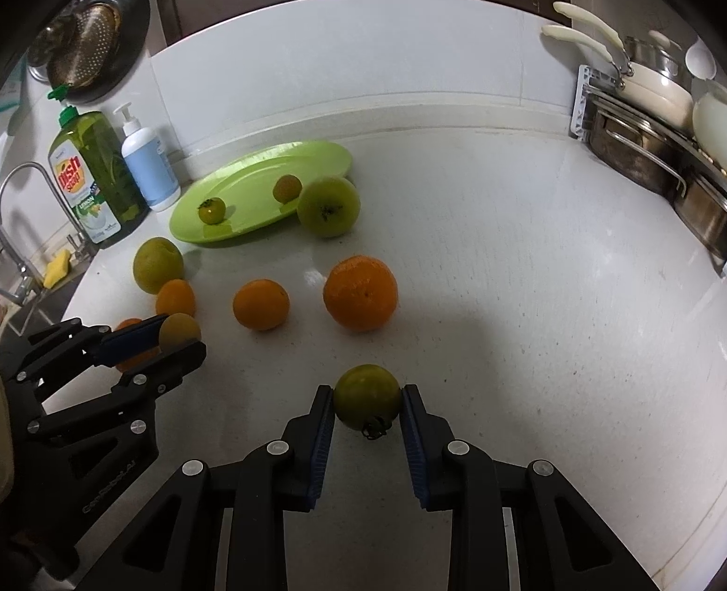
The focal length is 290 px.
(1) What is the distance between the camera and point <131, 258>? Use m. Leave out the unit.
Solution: 0.28
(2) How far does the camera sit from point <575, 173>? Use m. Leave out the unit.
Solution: 0.30
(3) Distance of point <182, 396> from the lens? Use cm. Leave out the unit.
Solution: 15
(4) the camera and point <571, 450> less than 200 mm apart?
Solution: Yes.
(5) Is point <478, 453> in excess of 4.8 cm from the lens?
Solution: Yes.
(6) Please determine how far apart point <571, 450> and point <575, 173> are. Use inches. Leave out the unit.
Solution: 15
